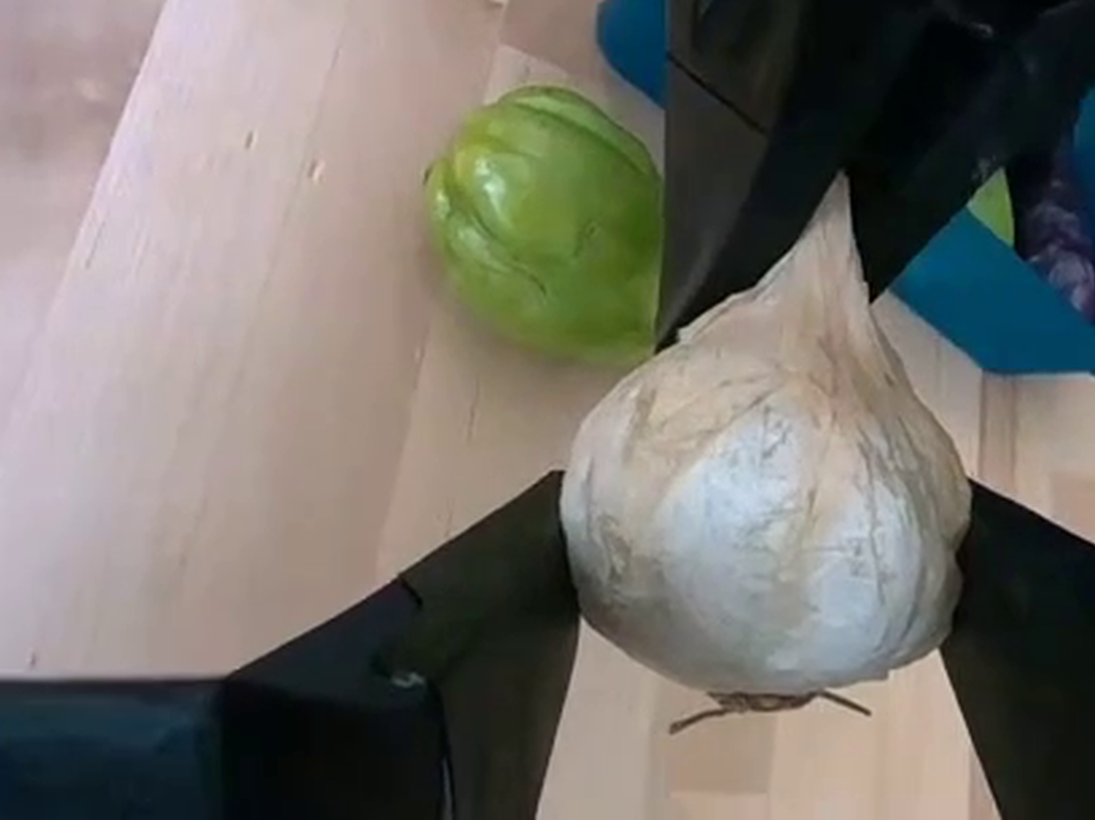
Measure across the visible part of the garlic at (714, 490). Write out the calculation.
Physical size ≈ 3.9 cm
Endpoints: (568, 553), (925, 402)
Size in the image = sqrt((925 - 568)^2 + (553 - 402)^2) = 388 px
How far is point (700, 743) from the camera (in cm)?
27.6
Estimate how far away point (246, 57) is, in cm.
24.9
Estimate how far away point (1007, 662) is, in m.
0.08
